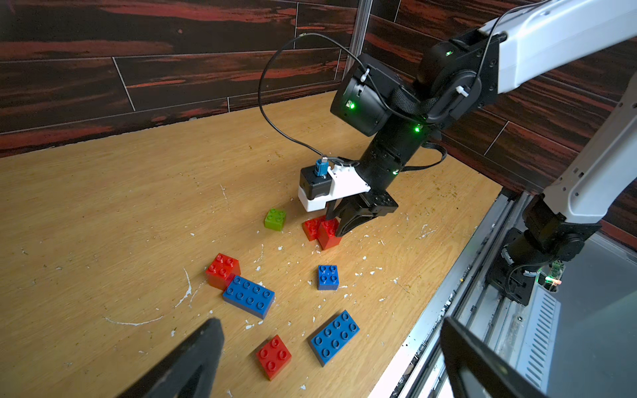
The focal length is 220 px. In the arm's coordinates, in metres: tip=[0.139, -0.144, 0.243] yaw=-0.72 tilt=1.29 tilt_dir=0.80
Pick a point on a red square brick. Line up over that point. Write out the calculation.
Red square brick: pixel (222, 270)
Going straight down, the gripper lands: below the picture
Error right in the picture ≈ -0.111 m
Error up in the picture ≈ 0.129 m
Picture right, in the arm's axes = (cos(yaw), sin(yaw)) = (cos(-0.72), sin(-0.72)) = (0.752, -0.659)
Picture up, in the arm's axes = (-sin(yaw), cos(yaw)) = (0.659, 0.752)
Move = error right × picture right + error up × picture up = -0.111 × (0.752, -0.659) + 0.129 × (0.659, 0.752) = (0.002, 0.170) m
New position = tip + move = (0.139, -0.144) + (0.002, 0.170) = (0.141, 0.026) m
Distance to move = √(0.002² + 0.170²) = 0.170 m
Lined up before moving (within 0.02 m)? 0.170 ≥ 0.02, so no
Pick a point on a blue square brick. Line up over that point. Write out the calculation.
Blue square brick: pixel (327, 277)
Going straight down, the gripper lands: below the picture
Error right in the picture ≈ 0.042 m
Error up in the picture ≈ 0.143 m
Picture right, in the arm's axes = (cos(yaw), sin(yaw)) = (cos(-0.72), sin(-0.72)) = (0.752, -0.659)
Picture up, in the arm's axes = (-sin(yaw), cos(yaw)) = (0.659, 0.752)
Move = error right × picture right + error up × picture up = 0.042 × (0.752, -0.659) + 0.143 × (0.659, 0.752) = (0.126, 0.080) m
New position = tip + move = (0.139, -0.144) + (0.126, 0.080) = (0.265, -0.064) m
Distance to move = √(0.126² + 0.080²) = 0.149 m
Lined up before moving (within 0.02 m)? 0.149 ≥ 0.02, so no
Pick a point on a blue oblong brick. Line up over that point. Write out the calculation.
Blue oblong brick: pixel (334, 335)
Going straight down, the gripper lands: below the picture
Error right in the picture ≈ 0.050 m
Error up in the picture ≈ 0.066 m
Picture right, in the arm's axes = (cos(yaw), sin(yaw)) = (cos(-0.72), sin(-0.72)) = (0.752, -0.659)
Picture up, in the arm's axes = (-sin(yaw), cos(yaw)) = (0.659, 0.752)
Move = error right × picture right + error up × picture up = 0.050 × (0.752, -0.659) + 0.066 × (0.659, 0.752) = (0.081, 0.017) m
New position = tip + move = (0.139, -0.144) + (0.081, 0.017) = (0.220, -0.127) m
Distance to move = √(0.081² + 0.017²) = 0.083 m
Lined up before moving (within 0.02 m)? 0.083 ≥ 0.02, so no
